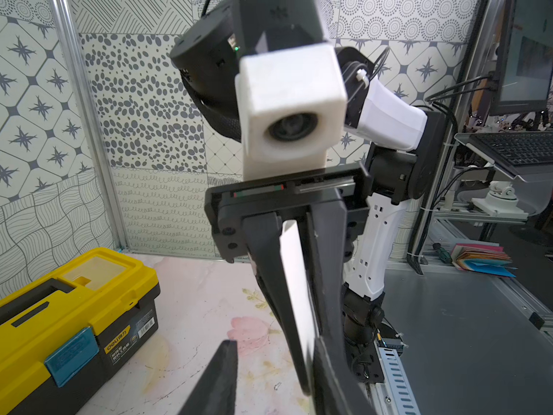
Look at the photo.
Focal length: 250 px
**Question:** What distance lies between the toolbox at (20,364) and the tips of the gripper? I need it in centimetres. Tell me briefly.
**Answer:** roughly 44 cm

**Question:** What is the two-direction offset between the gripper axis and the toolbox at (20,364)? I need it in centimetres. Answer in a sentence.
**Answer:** Move the gripper 34 cm left and 23 cm down.

